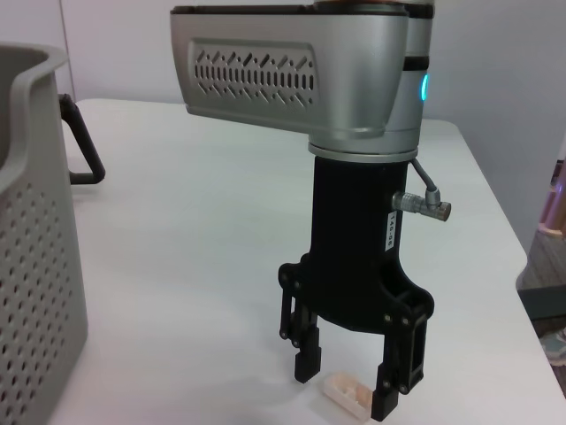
Report the depth value at the spot at (x=54, y=17). Tell me briefly.
Somewhere near 80.3 centimeters.
Depth of the spot at (x=249, y=15) from the viewer? Answer in a sentence.
That's 21.4 centimeters.
What distance separates the spot at (x=473, y=211) from the camera? Tell me briefly.
55.7 centimeters, roughly.
